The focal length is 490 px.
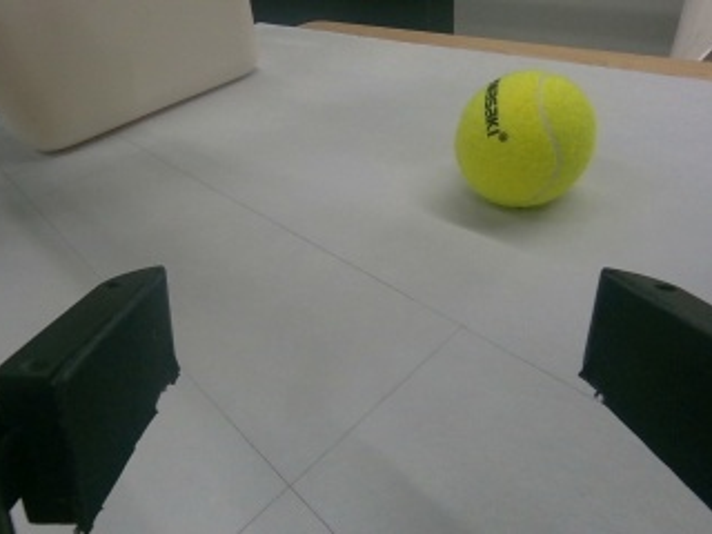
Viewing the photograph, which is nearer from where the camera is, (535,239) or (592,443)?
(592,443)

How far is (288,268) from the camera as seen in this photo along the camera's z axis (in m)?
0.245

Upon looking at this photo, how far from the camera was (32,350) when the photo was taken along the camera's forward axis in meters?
0.064

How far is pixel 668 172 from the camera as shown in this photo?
0.272 m

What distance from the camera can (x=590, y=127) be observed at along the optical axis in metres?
0.228

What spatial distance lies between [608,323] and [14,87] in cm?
42.2

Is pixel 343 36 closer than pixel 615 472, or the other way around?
pixel 615 472

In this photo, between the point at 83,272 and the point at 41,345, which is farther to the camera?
the point at 83,272

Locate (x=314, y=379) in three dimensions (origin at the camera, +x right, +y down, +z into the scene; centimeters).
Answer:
(-1.6, 4.4, 18.9)

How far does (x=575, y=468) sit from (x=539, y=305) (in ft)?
0.235

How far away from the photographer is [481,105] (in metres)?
0.233

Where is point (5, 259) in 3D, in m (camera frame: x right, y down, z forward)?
(-0.212, -0.005, 0.281)

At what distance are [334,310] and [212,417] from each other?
0.227 feet

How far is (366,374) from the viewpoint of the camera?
7.41 inches

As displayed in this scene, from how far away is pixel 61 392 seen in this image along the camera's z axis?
59mm

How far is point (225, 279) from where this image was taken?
243mm

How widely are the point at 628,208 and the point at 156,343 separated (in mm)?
244

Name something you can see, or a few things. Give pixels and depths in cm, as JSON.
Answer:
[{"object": "white bin", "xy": [96, 61], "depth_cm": 37.1}, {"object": "loose ball", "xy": [526, 139], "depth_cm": 22.0}]
